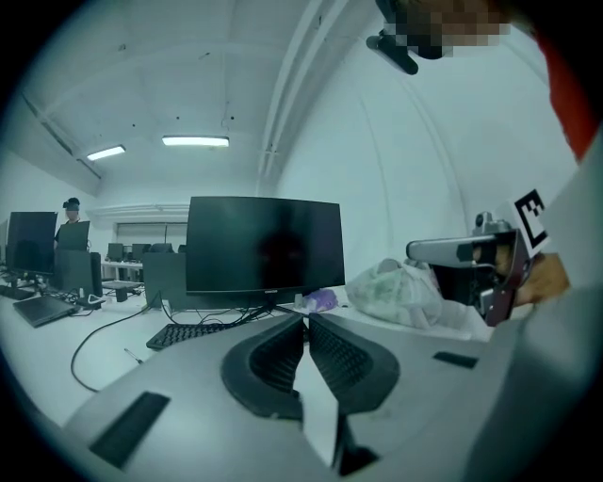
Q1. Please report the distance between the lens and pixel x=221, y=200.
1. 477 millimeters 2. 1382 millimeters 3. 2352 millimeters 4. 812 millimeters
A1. 1. 477 millimeters

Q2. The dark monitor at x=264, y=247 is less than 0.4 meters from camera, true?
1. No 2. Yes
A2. 1. No

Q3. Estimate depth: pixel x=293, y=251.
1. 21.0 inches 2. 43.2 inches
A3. 1. 21.0 inches

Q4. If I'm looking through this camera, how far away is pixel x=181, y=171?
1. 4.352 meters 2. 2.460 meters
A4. 2. 2.460 meters

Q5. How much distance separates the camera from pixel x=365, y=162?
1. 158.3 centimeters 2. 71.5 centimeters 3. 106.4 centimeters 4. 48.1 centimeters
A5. 2. 71.5 centimeters

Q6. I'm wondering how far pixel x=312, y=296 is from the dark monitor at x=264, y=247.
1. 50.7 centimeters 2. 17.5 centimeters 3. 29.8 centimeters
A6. 3. 29.8 centimeters

